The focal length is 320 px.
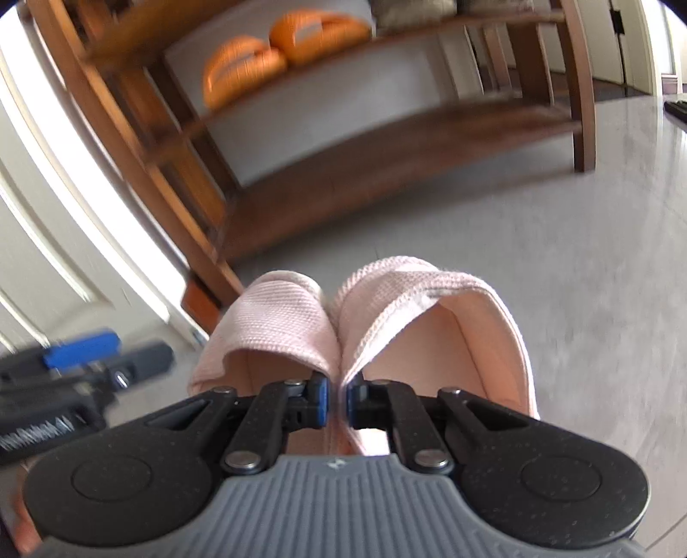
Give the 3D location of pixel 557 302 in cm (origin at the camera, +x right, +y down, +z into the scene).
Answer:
(23.6, 1.3, 29.6)

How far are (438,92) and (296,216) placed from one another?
0.448 metres

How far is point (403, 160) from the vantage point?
17.34 inches

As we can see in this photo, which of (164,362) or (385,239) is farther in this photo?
(385,239)

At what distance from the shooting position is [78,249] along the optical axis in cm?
30.7

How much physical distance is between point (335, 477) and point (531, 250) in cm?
40.0

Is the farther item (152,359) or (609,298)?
(609,298)

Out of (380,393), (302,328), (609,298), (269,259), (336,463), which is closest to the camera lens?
(336,463)

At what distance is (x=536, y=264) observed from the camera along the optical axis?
0.342 meters

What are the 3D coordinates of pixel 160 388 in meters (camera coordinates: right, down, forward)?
(-0.303, 0.162, 0.450)

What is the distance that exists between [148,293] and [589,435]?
532 mm

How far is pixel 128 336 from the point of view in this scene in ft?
1.370

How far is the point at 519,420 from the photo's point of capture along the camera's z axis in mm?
69

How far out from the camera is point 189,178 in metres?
0.461

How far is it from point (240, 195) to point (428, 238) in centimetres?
39.4

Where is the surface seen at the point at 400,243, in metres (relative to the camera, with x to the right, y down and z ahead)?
(0.084, -0.070, 0.466)

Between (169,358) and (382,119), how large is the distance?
64.6 centimetres

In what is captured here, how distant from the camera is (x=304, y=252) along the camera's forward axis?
0.548m

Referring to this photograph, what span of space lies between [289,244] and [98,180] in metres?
0.358

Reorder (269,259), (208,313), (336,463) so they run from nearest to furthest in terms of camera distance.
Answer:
(336,463)
(208,313)
(269,259)

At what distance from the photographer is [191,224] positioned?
408 mm

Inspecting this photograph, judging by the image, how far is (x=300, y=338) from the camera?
117mm

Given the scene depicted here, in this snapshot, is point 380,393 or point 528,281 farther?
point 528,281
